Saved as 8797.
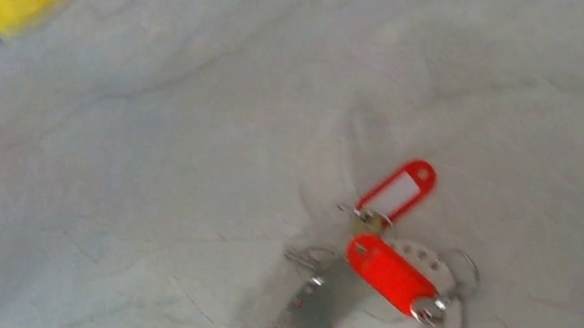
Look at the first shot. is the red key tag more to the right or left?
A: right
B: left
A
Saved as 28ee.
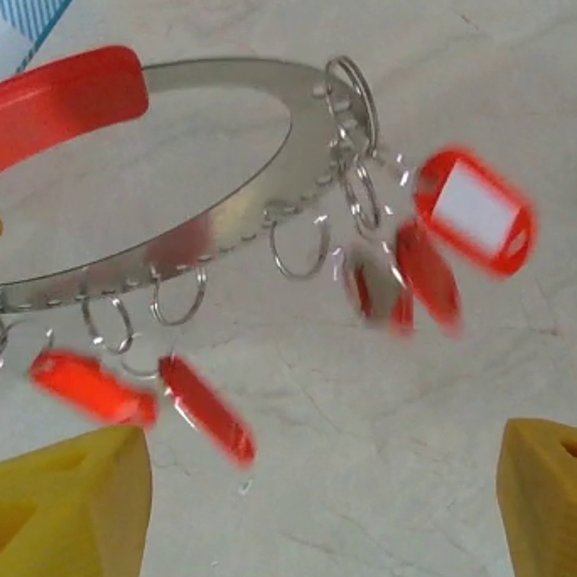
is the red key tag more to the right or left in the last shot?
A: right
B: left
A
